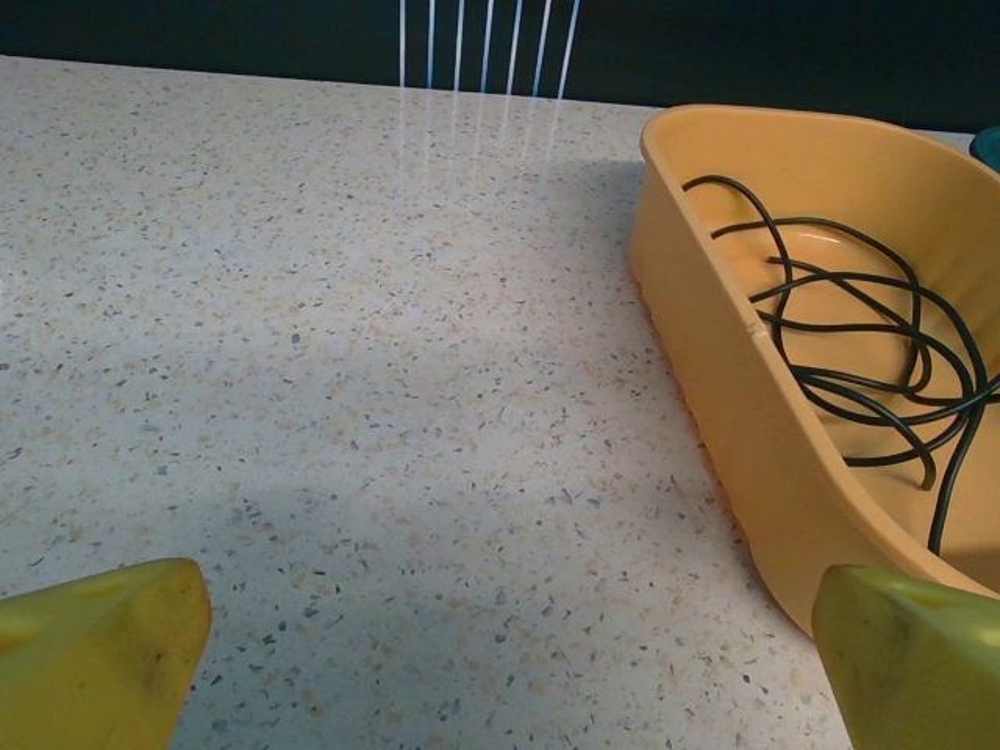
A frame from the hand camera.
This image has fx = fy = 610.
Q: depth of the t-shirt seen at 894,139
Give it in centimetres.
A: t-shirt not found
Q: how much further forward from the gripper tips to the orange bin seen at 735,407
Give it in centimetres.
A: 9.7cm
